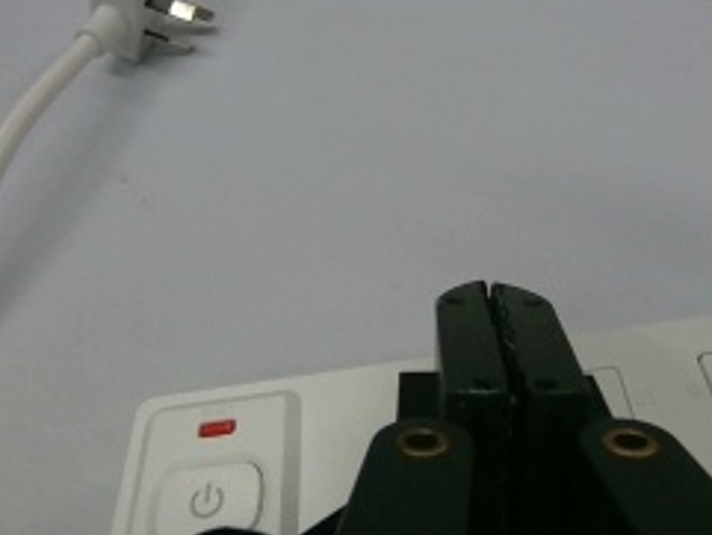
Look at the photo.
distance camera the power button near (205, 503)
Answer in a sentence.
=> It's about 111mm away.
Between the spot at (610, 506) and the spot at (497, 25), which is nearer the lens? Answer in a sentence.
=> That would be the spot at (610, 506).
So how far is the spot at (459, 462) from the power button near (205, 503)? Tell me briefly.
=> Roughly 61mm in a straight line.
